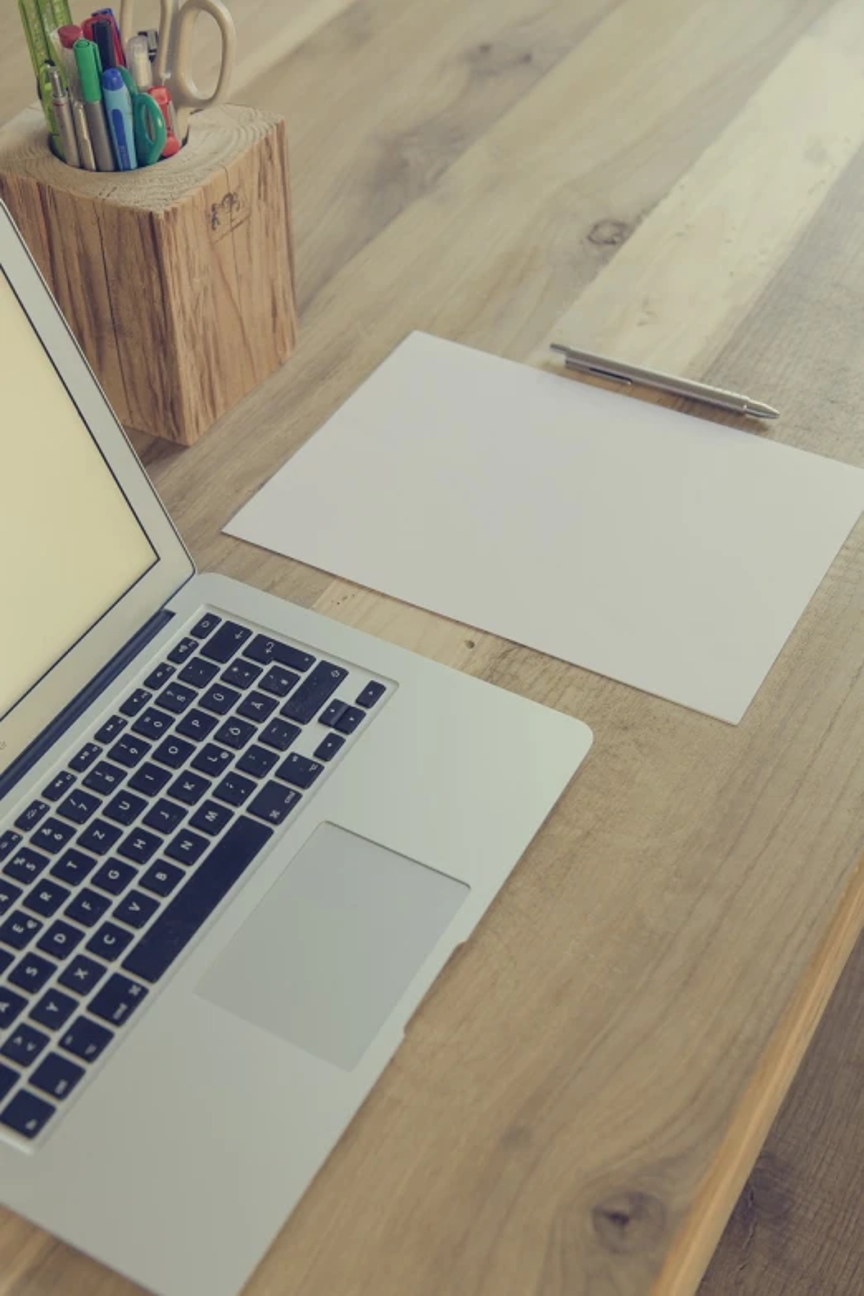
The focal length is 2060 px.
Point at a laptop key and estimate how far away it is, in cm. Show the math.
Pixel: (197, 899)
Endpoints: (134, 975), (259, 823)
Apparent size = sqrt((259 - 134)^2 + (975 - 823)^2) = 197 px
True size ≈ 8.6 cm
Depth = focal length * true size / apparent size = 2060 * 8.6 / 197 = 89.9 cm
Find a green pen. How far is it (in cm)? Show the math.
Pixel: (95, 101)
Endpoints: (83, 40), (106, 169)
Apparent size = sqrt((106 - 83)^2 + (169 - 40)^2) = 131 px
True size ≈ 6.6 cm
Depth = focal length * true size / apparent size = 2060 * 6.6 / 131 = 103.8 cm
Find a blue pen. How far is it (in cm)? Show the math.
Pixel: (120, 118)
Endpoints: (111, 68), (129, 169)
Apparent size = sqrt((129 - 111)^2 + (169 - 68)^2) = 103 px
True size ≈ 5.2 cm
Depth = focal length * true size / apparent size = 2060 * 5.2 / 103 = 104.0 cm
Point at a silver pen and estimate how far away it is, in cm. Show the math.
Pixel: (662, 383)
Endpoints: (552, 348), (777, 414)
Apparent size = sqrt((777 - 552)^2 + (414 - 348)^2) = 234 px
True size ≈ 13.3 cm
Depth = focal length * true size / apparent size = 2060 * 13.3 / 234 = 117.1 cm
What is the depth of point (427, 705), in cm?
98.5
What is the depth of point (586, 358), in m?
1.185
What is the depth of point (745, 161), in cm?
135.0
